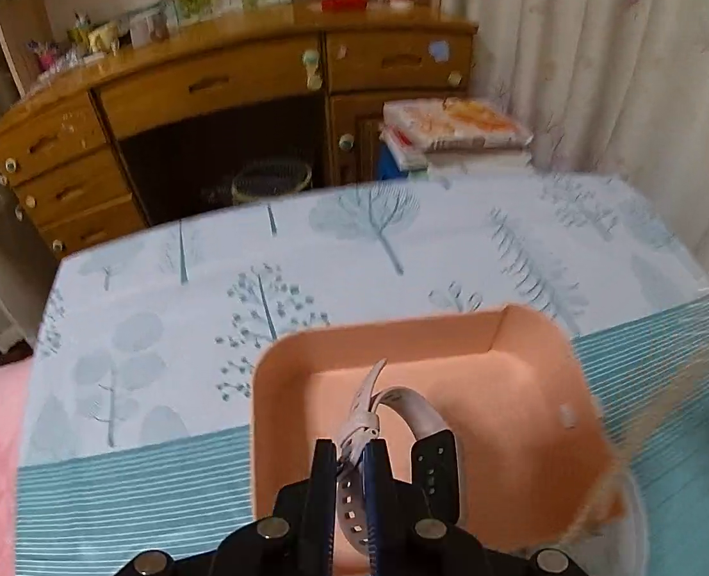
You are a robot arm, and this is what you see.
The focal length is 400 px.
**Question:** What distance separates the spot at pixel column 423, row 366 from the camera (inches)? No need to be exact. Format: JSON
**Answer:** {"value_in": 10}

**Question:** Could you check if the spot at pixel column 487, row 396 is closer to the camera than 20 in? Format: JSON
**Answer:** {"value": true}

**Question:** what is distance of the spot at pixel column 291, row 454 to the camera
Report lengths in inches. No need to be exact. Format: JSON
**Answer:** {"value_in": 8}

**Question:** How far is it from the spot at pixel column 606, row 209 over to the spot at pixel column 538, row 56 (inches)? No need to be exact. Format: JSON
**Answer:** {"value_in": 19}

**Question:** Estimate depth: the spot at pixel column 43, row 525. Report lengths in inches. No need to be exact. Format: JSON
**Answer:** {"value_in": 7}

